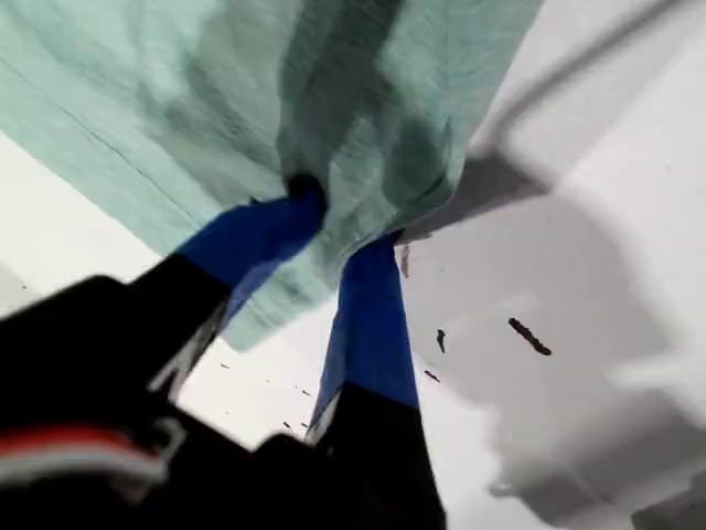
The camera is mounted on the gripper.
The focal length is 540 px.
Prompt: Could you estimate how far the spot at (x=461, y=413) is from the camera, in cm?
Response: 16.7 cm

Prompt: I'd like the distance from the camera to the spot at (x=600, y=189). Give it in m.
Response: 0.104 m

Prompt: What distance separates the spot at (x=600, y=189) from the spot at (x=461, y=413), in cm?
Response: 8.8 cm

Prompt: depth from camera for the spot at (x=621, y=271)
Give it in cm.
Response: 11.5 cm

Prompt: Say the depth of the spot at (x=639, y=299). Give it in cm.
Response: 11.8 cm

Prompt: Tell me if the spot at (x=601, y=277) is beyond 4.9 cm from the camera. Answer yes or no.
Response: yes

